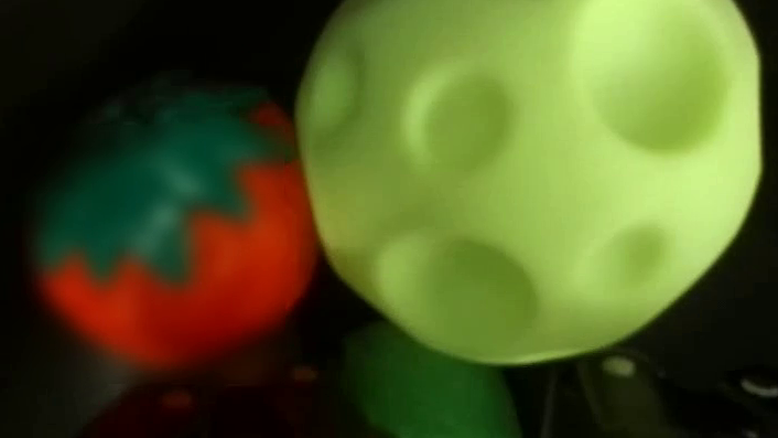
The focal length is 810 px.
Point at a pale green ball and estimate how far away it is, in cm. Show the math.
Location: (531, 134)
Edge pixels: (298, 143), (762, 132)
Apparent size = √((762 − 298)² + (143 − 132)²) = 464 px
Physical size ≈ 6.0 cm
Distance from the camera = focal length × physical size / apparent size = 810 × 6.0 / 464 = 10.5 cm
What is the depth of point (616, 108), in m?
0.097
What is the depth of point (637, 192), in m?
0.096
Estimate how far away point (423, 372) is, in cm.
14.2
